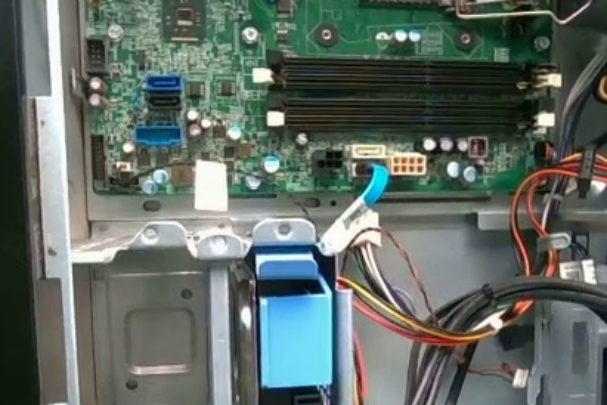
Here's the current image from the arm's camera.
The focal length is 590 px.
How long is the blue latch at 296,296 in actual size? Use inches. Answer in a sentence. The longest measurement of the blue latch at 296,296 is around 1.6 inches.
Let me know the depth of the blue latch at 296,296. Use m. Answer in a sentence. Measured from the camera, the blue latch at 296,296 is 0.167 metres away.
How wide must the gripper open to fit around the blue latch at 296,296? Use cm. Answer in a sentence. Measured across, the blue latch at 296,296 comes to 2.1 centimetres.
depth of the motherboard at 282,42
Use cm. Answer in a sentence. Looking through the camera, the motherboard at 282,42 is about 30.3 centimetres away.
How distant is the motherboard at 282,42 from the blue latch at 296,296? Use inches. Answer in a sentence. The distance from the blue latch at 296,296 to the motherboard at 282,42 is 7.2 inches.
